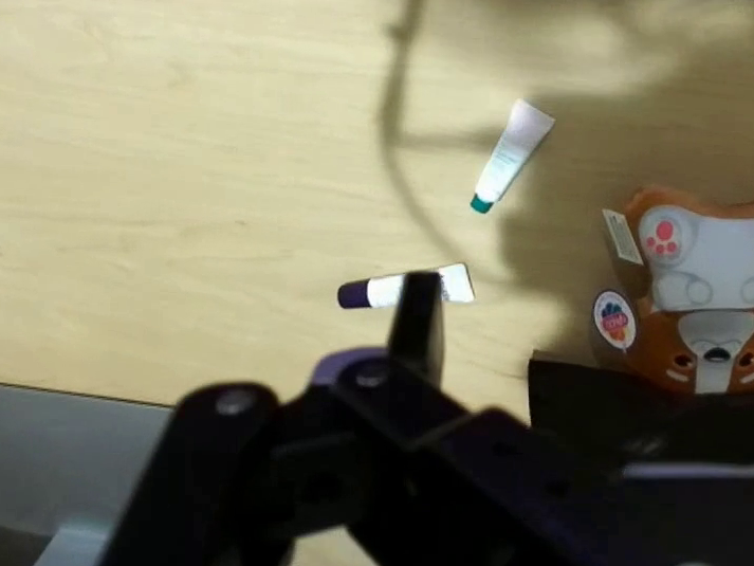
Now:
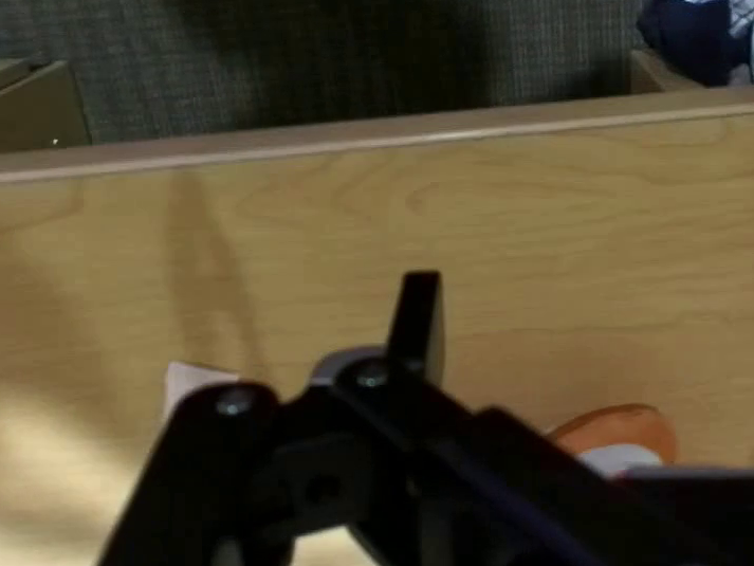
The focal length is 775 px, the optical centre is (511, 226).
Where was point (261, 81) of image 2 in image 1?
out of view
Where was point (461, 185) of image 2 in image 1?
[741, 29]
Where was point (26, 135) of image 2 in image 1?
out of view
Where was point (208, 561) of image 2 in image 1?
on the gripper
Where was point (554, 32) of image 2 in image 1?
out of view
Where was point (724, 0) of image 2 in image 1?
out of view
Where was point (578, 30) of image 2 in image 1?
out of view
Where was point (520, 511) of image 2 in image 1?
on the gripper
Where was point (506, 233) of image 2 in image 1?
out of view
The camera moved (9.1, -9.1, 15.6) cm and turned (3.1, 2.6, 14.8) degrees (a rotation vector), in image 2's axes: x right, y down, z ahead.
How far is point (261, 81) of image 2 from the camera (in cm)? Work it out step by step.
Match in image 1: out of view, so can't triangulate
Depth by eye ≈ 101.8 cm
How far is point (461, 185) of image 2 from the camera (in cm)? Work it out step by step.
Match in image 1: (741, 29)
Lens distortion: small
Corrected for the turn = (741, 29) rotated by (-3.1, -2.6, -14.8) degrees = (650, 28)
Parallax in x = 650 - 461 = 189 px
Pixels from centre = 650 - 511 = 139 px
Depth = (focal length · move right - pixels from centre · move ahead) / parallax = (775 · 9.1 - 139 · 15.6) / 189 = (7052.5 - 2168.4) / 189 = 4884.1 / 189 = 25.8 cm
